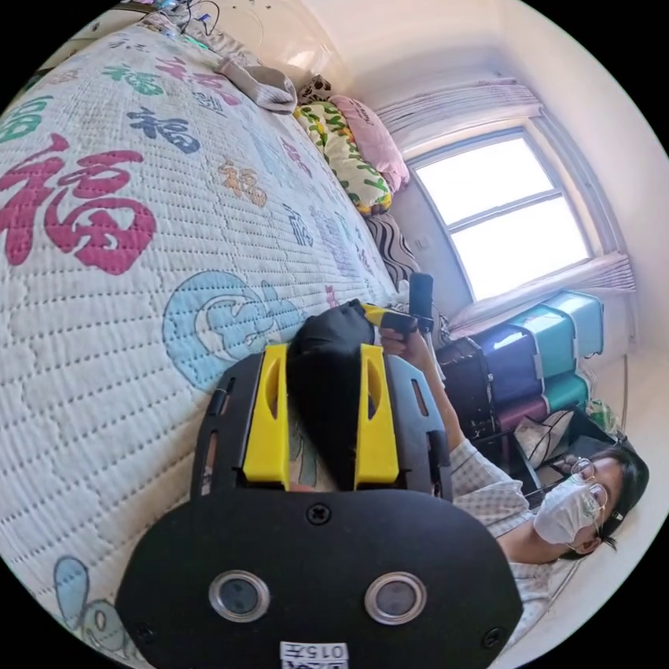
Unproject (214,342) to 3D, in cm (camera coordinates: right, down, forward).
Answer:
(-7.1, 0.4, 11.8)

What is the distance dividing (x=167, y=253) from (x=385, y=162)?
1583 mm

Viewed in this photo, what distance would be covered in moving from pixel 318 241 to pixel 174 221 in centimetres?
24.8

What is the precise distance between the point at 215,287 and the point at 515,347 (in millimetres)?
1431

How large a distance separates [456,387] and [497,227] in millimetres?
1487

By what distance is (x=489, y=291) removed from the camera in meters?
1.597

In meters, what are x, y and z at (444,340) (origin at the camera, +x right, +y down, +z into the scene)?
(0.748, 0.040, 1.395)

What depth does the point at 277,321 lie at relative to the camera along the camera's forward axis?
0.182 metres

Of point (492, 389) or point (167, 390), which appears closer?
point (167, 390)

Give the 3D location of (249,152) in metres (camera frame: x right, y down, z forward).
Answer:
(-0.114, -0.253, 0.229)

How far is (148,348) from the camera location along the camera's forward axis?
7.8 centimetres

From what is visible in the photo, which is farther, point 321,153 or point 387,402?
point 321,153

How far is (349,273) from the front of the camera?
0.435m

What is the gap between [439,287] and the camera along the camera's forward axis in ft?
5.265

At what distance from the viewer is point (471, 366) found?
1085mm

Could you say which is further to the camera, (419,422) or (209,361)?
(209,361)

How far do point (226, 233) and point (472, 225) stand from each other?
2.099 meters

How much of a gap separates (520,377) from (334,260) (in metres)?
1.316

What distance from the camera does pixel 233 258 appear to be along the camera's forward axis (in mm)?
154

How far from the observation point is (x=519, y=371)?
3.313 feet

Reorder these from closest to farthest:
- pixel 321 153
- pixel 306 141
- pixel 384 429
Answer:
pixel 384 429 < pixel 306 141 < pixel 321 153

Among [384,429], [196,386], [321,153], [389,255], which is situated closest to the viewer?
[384,429]

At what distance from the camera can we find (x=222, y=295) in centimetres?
13.5
